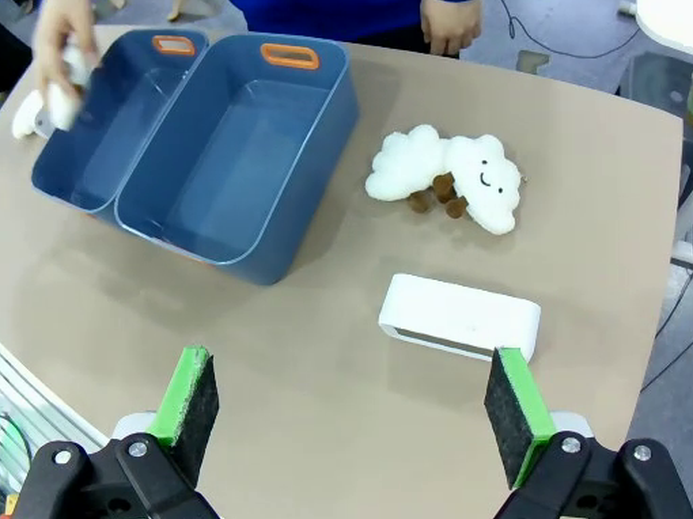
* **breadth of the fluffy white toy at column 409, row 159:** 0.079 m
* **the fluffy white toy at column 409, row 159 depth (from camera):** 0.507 m
